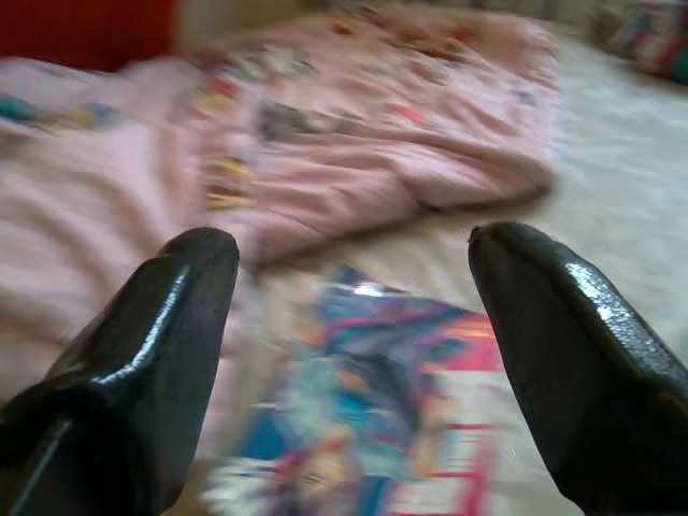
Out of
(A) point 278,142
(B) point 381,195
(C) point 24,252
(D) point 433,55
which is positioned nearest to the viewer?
(C) point 24,252

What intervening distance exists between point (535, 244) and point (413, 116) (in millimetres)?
587

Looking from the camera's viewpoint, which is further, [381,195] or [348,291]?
[381,195]

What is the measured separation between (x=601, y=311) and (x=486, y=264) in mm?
35

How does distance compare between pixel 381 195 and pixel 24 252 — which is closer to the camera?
pixel 24 252

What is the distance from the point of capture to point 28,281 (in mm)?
286

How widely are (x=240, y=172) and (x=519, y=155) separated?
0.317 meters

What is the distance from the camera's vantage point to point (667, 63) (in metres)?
0.877

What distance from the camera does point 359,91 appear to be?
707mm

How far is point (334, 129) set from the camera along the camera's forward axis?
1.817ft

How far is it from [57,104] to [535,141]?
0.602 m

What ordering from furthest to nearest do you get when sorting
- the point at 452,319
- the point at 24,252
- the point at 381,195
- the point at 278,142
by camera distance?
the point at 278,142 → the point at 381,195 → the point at 452,319 → the point at 24,252

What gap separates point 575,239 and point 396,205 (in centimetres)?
20.6

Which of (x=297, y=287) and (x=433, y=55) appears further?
(x=433, y=55)

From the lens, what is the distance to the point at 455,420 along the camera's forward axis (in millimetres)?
293

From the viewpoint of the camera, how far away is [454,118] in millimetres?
650

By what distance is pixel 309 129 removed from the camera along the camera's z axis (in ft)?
1.802

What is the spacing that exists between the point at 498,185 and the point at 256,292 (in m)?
0.300

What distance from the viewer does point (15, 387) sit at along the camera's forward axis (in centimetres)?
26.8

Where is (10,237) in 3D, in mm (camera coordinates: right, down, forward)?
(-232, -11, 300)

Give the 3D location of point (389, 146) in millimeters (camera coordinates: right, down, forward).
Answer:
(57, -125, 509)

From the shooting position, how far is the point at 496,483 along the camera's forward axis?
10.41 inches

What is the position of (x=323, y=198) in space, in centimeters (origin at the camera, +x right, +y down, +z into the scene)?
(-1.8, -5.2, 41.4)
